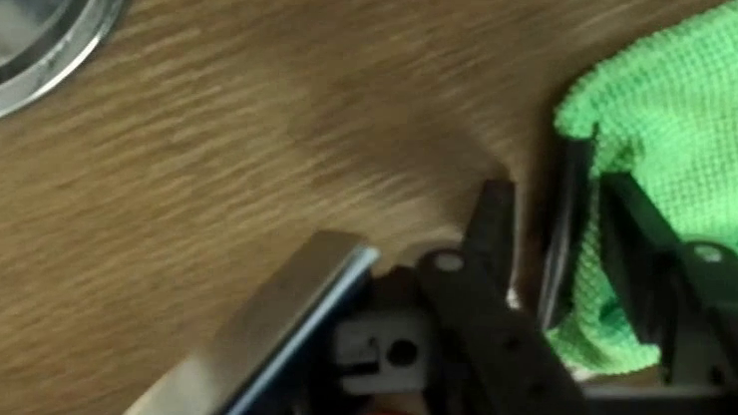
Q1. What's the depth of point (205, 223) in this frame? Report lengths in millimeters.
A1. 171mm.

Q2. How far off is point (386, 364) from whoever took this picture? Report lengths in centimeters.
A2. 10.7cm.

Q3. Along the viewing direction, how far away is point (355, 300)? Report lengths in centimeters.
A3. 11.6cm.

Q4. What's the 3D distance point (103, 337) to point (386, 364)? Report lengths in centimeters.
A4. 10.0cm.

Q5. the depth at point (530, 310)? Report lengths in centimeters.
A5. 10.3cm.

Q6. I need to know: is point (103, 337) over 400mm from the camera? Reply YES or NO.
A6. NO.

